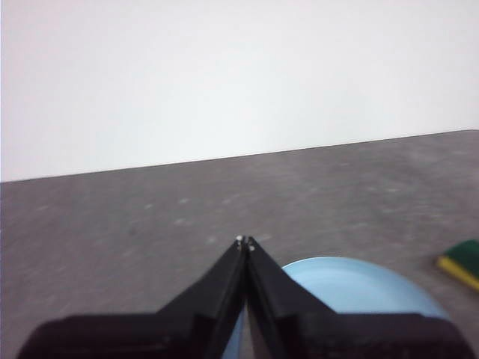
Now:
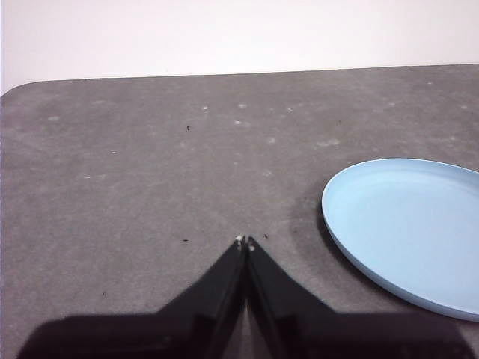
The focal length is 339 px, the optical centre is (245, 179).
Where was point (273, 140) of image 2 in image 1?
[213, 239]
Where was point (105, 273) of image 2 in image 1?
out of view
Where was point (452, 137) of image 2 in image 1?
[363, 223]
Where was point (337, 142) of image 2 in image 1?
[268, 236]
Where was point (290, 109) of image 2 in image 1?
[227, 202]
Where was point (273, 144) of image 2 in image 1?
[213, 244]
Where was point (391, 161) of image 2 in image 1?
[312, 259]
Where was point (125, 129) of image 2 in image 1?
[70, 239]
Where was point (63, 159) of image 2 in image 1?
[9, 283]
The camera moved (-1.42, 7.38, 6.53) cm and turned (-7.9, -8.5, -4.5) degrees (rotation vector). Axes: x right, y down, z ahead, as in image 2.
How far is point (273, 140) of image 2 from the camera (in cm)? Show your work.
In image 1: (213, 239)
Lens distortion: small
Corrected for the turn = (213, 239) rotated by (7.9, 8.5, 4.5) degrees = (261, 191)
Parallax in y = 191 - 140 = 51 px
Pixels from centre = 191 - 179 = 12 px
Depth = (focal length × move down - pixels from centre × move ahead) / parallax = (339 × 7.38 - 12 × 6.53) / 51 = (2501.82 - 78.36) / 51 = 2423.46 / 51 = 47.5 cm
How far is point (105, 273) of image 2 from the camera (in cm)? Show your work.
In image 1: out of view, so can't triangulate
Depth by eye ≈ 27.3 cm
